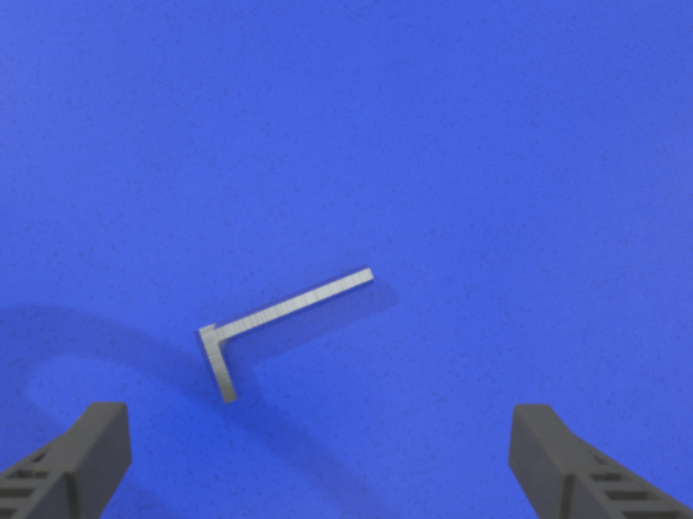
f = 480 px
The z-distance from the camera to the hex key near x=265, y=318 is 15.7 cm.
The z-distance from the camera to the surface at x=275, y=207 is 17.1 cm.
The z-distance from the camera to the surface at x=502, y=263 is 18.9 cm.
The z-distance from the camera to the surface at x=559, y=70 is 21.2 cm.
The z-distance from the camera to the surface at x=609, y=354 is 19.3 cm.
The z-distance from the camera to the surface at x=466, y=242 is 18.7 cm.
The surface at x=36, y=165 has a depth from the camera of 15.3 cm.
